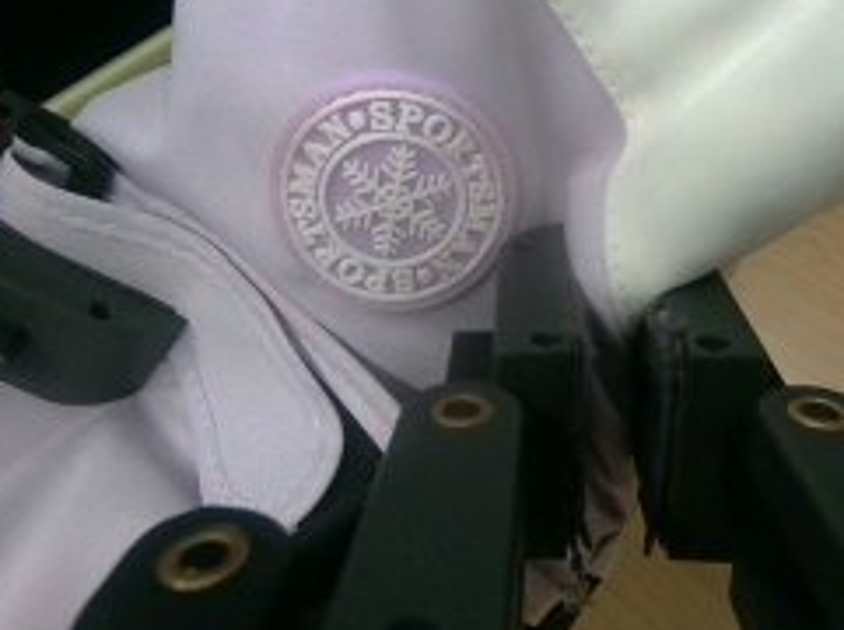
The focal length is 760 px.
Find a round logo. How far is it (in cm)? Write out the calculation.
Position in the image: (393, 187)
Endpoints: (278, 197), (509, 197)
Size in pixels = 509 − 278 = 231 px
Real size ≈ 2.7 cm
Depth = focal length × real size / size in pixels = 760 × 2.7 / 231 = 8.9 cm
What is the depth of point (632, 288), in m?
0.088
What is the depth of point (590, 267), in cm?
8.9
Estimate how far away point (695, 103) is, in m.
0.085
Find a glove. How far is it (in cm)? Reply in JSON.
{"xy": [618, 40], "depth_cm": 8.6}
